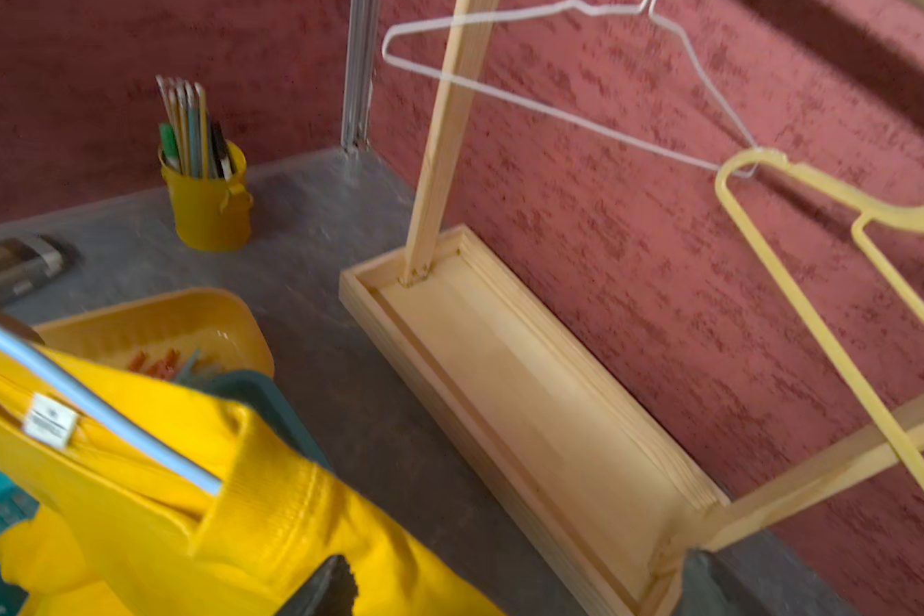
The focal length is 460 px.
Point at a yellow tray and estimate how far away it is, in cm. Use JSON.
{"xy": [203, 319], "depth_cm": 55.7}
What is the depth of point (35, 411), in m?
0.155
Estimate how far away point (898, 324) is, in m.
0.481
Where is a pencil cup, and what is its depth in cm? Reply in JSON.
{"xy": [213, 202], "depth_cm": 59.7}
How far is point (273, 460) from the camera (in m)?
0.155
